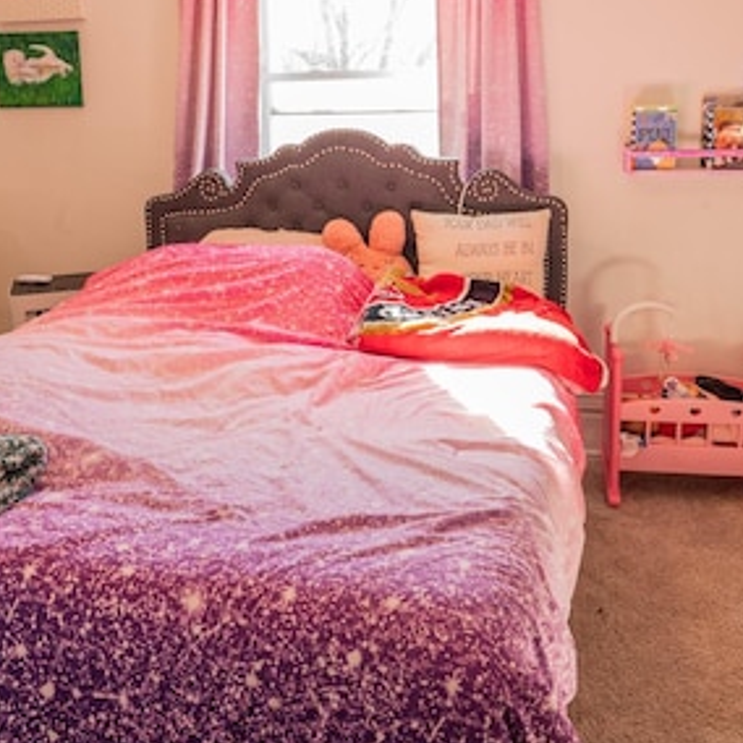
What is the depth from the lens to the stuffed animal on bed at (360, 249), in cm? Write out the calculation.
Opposite edges: (321, 240), (406, 240)
Real size parallel to the image plane: about 30.6 cm
Size in pixels = 406 - 321 = 85 px
Focal length: about 950 px
Depth = focal length * real size / size in pixels = 950 * 30.6 / 85 = 342.0 cm
